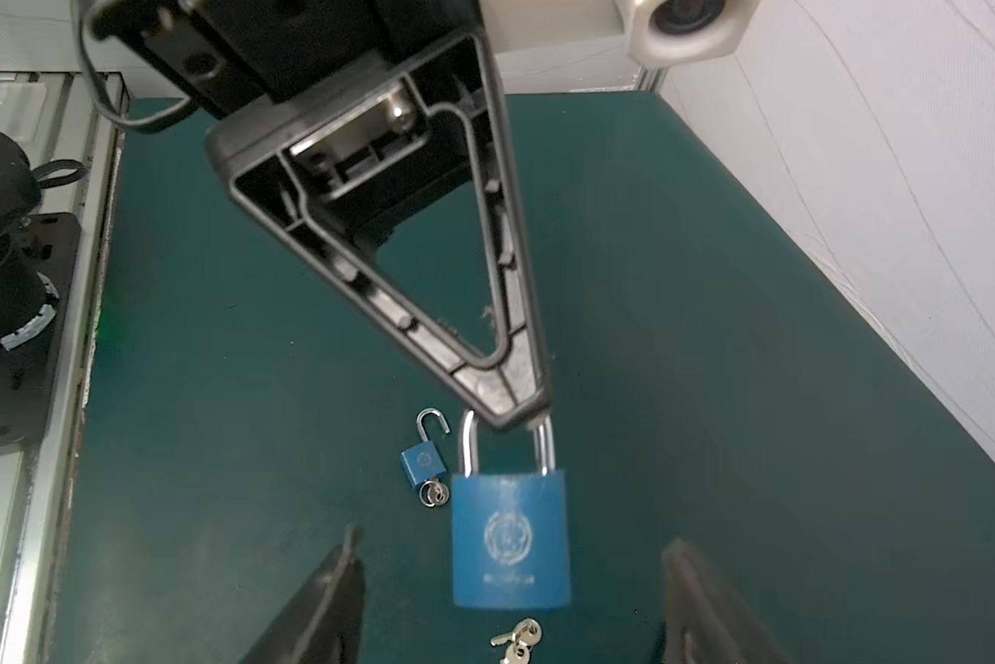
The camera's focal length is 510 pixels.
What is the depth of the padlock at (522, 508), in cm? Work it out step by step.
True span: about 2.3 cm
Opposite edges: (453, 510), (566, 508)
Span in pixels = sqrt((566 - 453)^2 + (510 - 508)^2) = 113 px
Distance from the camera = focal length * true span / span in pixels = 510 * 2.3 / 113 = 10.4 cm
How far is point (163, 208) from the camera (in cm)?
45.8
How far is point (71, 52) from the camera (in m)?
0.54
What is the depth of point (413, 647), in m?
0.29
